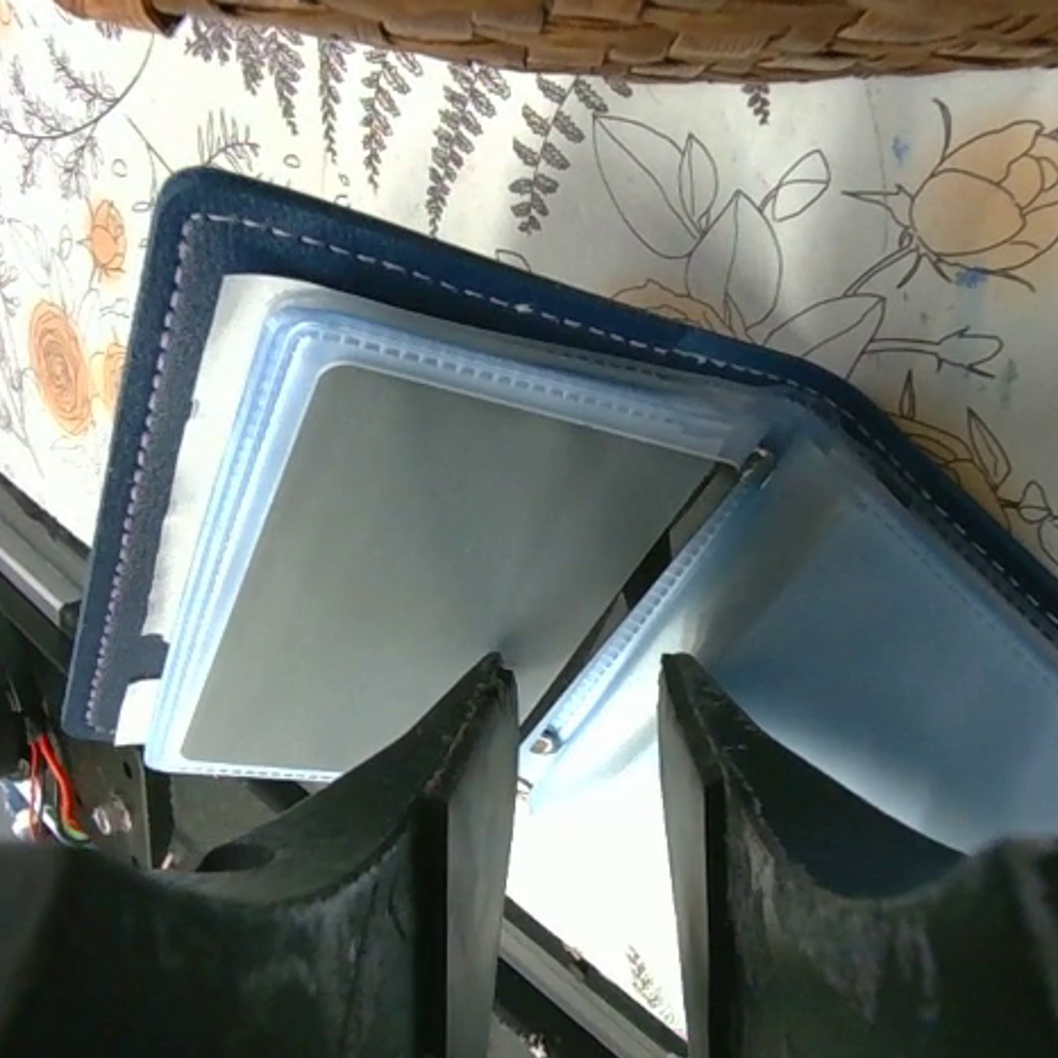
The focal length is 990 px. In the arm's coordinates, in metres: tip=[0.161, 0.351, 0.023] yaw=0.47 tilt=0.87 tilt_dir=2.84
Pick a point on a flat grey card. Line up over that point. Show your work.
Flat grey card: at (414, 546)
Where the gripper would land: (599, 671)
Gap right in the picture ≈ -0.006 m
Gap up in the picture ≈ 0.026 m
Picture right, in the arm's axes = (cos(yaw), sin(yaw)) = (cos(0.47), sin(0.47)) = (0.892, 0.453)
Picture up, in the arm's axes = (-sin(yaw), cos(yaw)) = (-0.453, 0.892)
Move = gap right × picture right + gap up × picture up = -0.006 × (0.892, 0.453) + 0.026 × (-0.453, 0.892) = (-0.017, 0.020) m
Goal = tip + move = (0.161, 0.351) + (-0.017, 0.020) = (0.144, 0.371) m
Distance to move = √((-0.017)² + 0.020²) = 0.026 m
Lined up to begin with (within 0.02 m)? 0.026 ≥ 0.02, so no
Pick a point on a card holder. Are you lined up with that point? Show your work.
Card holder: at (961, 659)
Where the gripper would land: (599, 671)
Gap right in the picture ≈ 0.052 m
Gap up in the picture ≈ 0.014 m
Picture right, in the arm's axes = (cos(yaw), sin(yaw)) = (cos(0.47), sin(0.47)) = (0.892, 0.453)
Picture up, in the arm's axes = (-sin(yaw), cos(yaw)) = (-0.453, 0.892)
Move = gap right × picture right + gap up × picture up = 0.052 × (0.892, 0.453) + 0.014 × (-0.453, 0.892) = (0.040, 0.036) m
Goal = tip + move = (0.161, 0.351) + (0.040, 0.036) = (0.201, 0.387) m
Distance to move = √(0.040² + 0.036²) = 0.054 m
Lined up (within 0.02 m)? 0.054 ≥ 0.02, so no
